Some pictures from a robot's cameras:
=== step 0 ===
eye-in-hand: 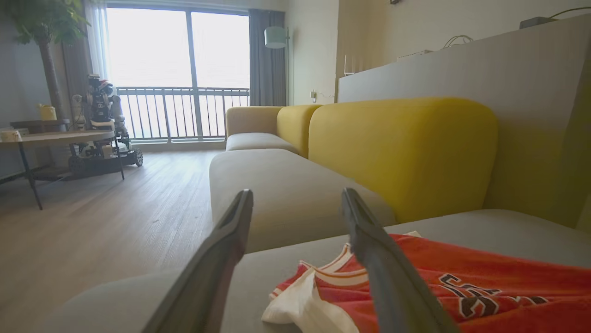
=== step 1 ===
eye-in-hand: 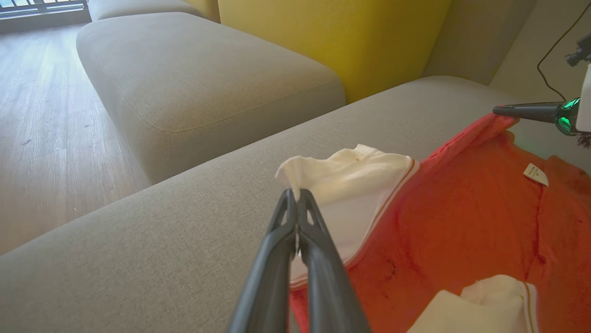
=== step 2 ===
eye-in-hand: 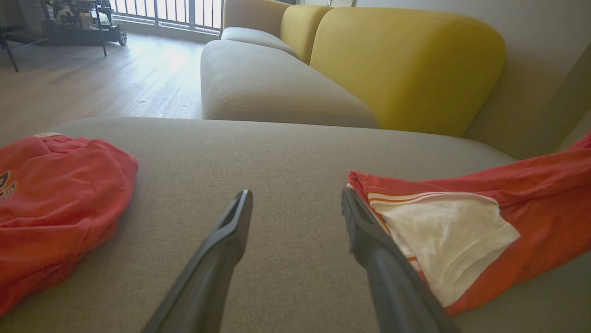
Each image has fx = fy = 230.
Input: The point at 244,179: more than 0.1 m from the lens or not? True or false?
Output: True
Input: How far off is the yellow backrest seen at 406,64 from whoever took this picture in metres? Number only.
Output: 0.74
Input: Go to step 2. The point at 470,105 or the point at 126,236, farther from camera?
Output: point at 470,105
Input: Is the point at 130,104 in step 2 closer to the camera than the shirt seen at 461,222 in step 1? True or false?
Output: False
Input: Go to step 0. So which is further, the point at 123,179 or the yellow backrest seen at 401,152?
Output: point at 123,179
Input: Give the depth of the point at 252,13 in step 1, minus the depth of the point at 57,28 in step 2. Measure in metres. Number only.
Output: -0.83
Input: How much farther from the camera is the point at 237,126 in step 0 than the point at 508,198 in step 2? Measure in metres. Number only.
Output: 2.51
